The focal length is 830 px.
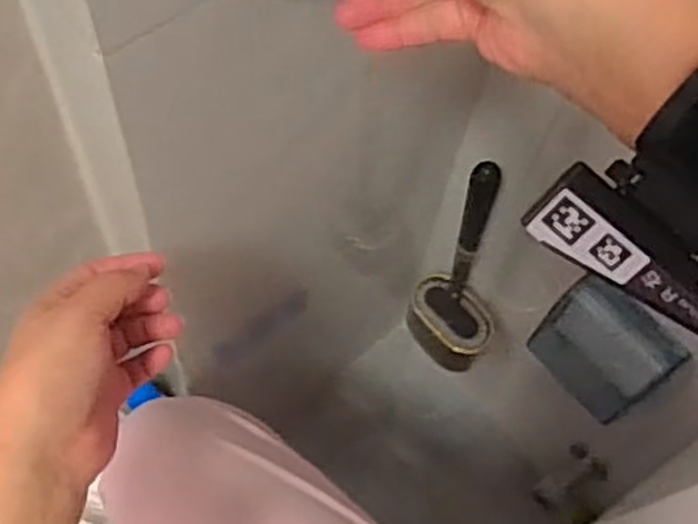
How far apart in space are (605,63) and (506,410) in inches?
32.67

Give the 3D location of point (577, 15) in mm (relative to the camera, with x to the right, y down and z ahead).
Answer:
(69, -76, 258)

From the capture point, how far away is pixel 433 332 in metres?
0.908

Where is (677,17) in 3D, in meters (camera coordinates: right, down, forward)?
(0.093, -0.070, 0.246)

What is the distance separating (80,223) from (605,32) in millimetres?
438

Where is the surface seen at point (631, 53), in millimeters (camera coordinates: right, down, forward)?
(82, -62, 254)

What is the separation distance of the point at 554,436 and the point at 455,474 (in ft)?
0.445

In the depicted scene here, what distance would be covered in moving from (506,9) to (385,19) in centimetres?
7.2

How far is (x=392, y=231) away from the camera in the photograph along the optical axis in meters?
0.913

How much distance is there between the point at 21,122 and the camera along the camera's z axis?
48.0cm

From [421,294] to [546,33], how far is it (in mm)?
649

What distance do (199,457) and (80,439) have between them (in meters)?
0.217

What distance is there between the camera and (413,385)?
1065 millimetres

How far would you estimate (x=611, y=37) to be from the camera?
0.837ft

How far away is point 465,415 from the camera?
3.503ft

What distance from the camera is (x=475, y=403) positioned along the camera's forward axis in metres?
1.059

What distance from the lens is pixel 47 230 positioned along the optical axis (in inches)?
22.77

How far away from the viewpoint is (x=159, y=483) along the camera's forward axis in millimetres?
560
